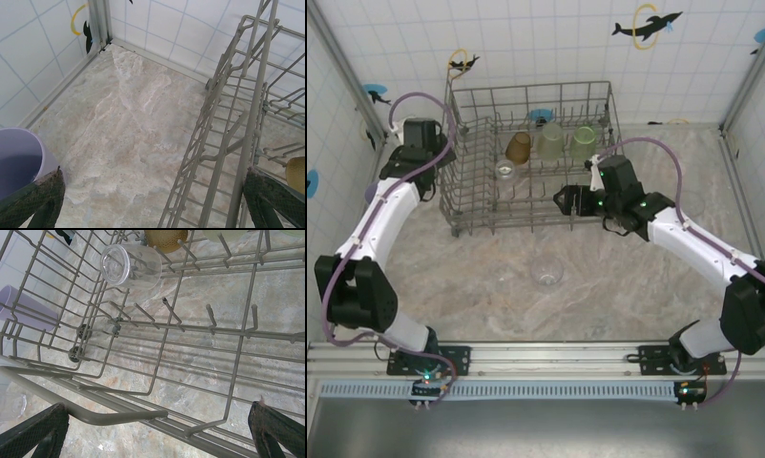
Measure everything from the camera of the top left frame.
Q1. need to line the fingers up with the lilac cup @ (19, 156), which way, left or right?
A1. Should be left.

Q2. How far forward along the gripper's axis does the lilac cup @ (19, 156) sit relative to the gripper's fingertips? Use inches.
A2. About 5.3 in, forward only.

